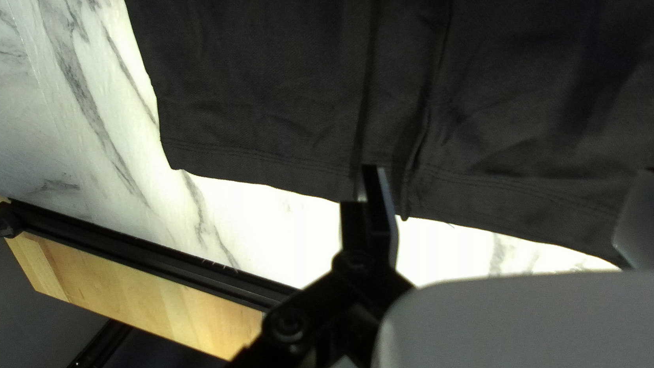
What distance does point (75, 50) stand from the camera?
9.41 inches

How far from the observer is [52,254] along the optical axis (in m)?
0.414

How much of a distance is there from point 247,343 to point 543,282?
36.1 cm

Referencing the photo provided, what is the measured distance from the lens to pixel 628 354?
0.208 feet

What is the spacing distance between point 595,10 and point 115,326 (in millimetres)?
749

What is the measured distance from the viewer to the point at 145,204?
0.303m

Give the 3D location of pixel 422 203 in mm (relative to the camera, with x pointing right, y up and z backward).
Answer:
(49, -10, -221)

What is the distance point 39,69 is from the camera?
257mm

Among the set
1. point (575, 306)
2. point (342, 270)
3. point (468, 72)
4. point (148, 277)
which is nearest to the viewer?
point (575, 306)

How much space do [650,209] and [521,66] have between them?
0.069 m

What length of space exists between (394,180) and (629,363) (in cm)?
15.9

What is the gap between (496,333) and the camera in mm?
67

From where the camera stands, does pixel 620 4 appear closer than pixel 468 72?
Yes

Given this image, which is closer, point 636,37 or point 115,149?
point 636,37

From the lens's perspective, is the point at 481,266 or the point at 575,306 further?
the point at 481,266

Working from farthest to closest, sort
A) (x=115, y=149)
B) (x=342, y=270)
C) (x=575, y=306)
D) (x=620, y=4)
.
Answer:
(x=115, y=149) → (x=620, y=4) → (x=342, y=270) → (x=575, y=306)

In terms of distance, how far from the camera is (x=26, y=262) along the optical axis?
44.3 centimetres

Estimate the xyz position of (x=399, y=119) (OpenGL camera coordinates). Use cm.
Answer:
(3.4, 3.0, -19.8)

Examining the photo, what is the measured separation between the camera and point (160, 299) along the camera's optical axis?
1.311ft

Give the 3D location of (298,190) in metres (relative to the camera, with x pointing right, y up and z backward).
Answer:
(-0.016, -0.004, -0.245)

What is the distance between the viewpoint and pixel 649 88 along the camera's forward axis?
0.159 meters

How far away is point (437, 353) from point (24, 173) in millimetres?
364

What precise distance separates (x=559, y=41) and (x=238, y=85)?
0.469 feet
